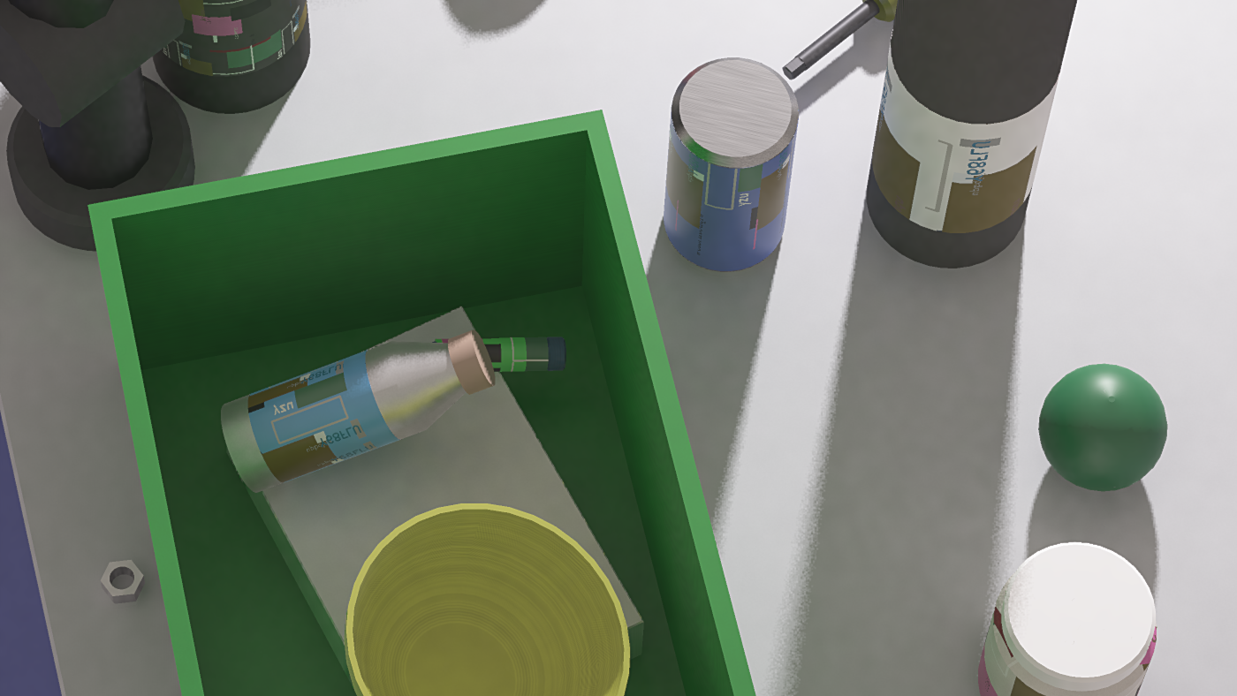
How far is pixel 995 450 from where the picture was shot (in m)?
2.056

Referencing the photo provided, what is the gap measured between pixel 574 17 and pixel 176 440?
1.107 ft

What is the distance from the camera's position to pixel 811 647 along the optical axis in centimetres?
200.3

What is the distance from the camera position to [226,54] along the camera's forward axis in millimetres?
2082

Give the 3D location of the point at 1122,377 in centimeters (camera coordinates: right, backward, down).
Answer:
(26.0, -200.7, 1.5)

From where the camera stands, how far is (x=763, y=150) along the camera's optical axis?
1.995 meters

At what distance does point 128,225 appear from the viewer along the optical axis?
1923 mm

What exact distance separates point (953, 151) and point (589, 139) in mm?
194

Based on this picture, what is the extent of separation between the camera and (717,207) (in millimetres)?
2034

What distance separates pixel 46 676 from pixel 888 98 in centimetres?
93.3

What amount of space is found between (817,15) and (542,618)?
449mm

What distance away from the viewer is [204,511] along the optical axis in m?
2.026

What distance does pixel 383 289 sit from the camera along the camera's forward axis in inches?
80.45

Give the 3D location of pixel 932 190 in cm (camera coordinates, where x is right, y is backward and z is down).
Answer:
(16.4, -203.5, -8.3)

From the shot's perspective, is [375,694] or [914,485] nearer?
[375,694]
